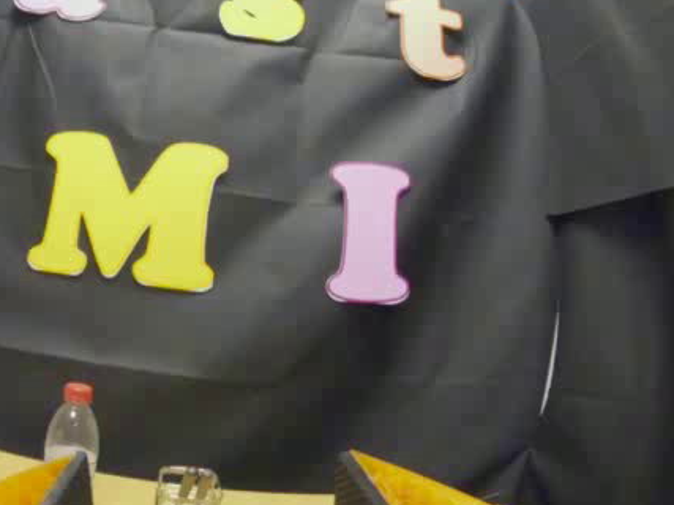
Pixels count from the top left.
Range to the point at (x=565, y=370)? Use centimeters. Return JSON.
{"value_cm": 96.0}
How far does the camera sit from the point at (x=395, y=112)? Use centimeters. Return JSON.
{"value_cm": 107.3}
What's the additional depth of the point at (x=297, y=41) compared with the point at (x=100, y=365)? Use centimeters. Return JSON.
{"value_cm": 21.2}
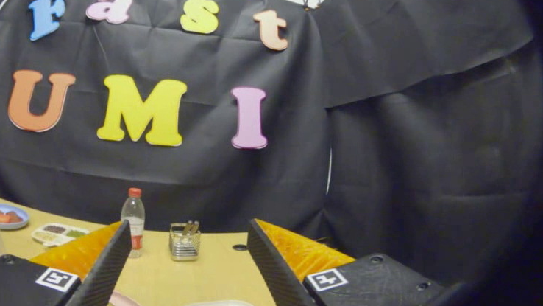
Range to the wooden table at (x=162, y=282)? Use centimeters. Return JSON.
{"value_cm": 41.3}
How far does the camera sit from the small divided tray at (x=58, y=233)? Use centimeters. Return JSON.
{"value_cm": 44.4}
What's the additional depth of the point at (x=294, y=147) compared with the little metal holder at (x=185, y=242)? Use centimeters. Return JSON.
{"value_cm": 57.5}
